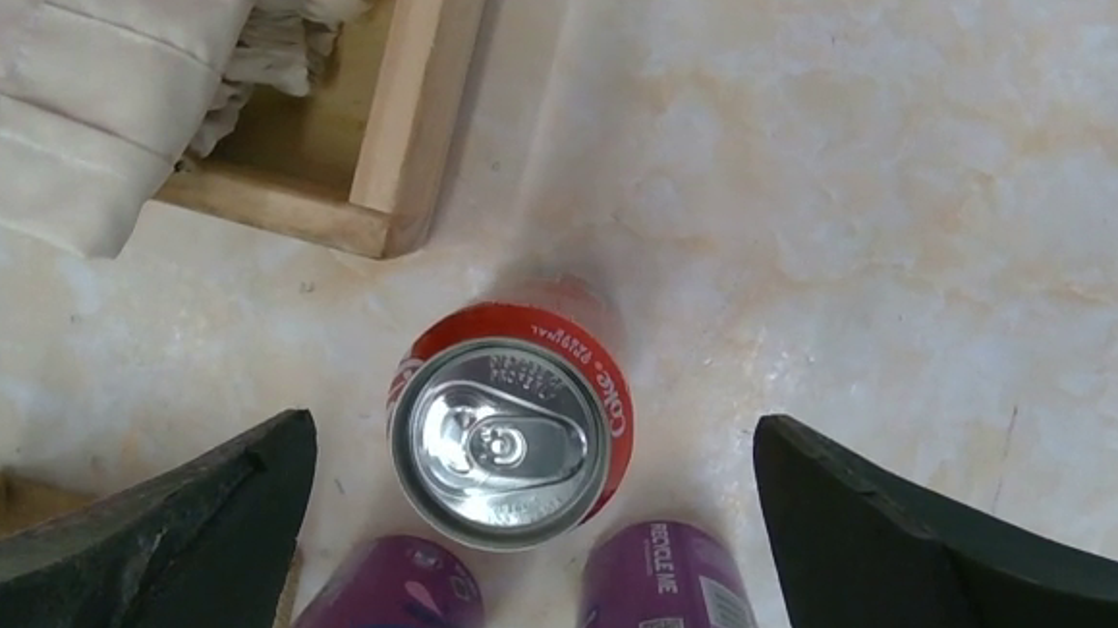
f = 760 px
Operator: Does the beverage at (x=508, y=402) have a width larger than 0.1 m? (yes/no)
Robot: No.
